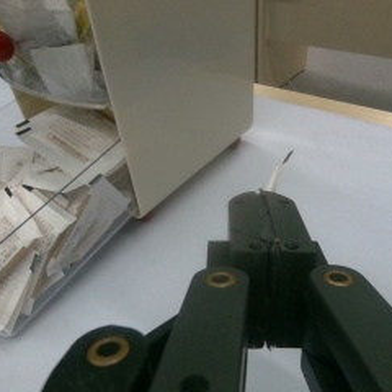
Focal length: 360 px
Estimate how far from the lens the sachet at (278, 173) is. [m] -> about 0.315 m
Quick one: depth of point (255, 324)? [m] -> about 0.082 m
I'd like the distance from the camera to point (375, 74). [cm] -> about 196.1 cm
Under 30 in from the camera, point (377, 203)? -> yes
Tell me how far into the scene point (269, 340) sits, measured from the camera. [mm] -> about 81 mm
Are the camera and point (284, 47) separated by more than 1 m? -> yes
